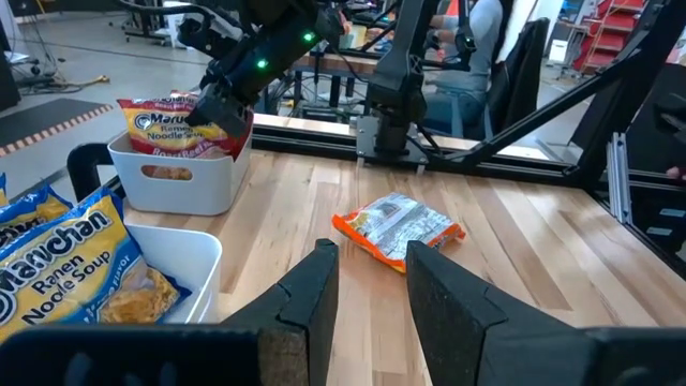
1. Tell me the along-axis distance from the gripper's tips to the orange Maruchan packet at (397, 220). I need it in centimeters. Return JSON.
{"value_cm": 28.8}
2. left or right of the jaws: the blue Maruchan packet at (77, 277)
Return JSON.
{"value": "left"}
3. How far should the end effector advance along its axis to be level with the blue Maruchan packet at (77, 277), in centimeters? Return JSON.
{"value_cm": 9.8}
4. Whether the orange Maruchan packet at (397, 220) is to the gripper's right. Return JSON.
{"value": true}
